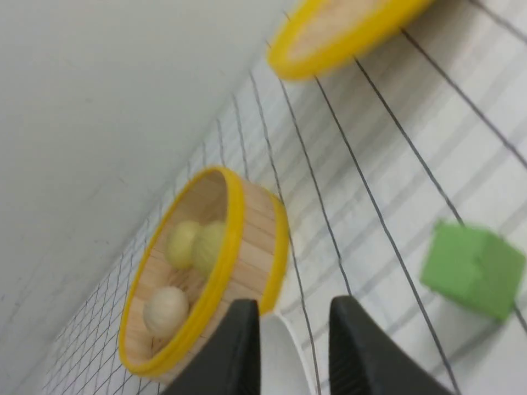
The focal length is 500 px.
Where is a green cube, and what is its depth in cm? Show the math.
Location: (474, 266)
Endpoints: (459, 303), (488, 230)
Size in the image = √((488 − 459)² + (303 − 230)²) = 79 px
Actual size ≈ 3.8 cm
Depth = focal length × actual size ÷ size in the image = 500 × 3.8 ÷ 79 = 24.1 cm
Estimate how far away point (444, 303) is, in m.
0.289
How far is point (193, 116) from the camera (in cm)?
84.1
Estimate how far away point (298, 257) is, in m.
0.435
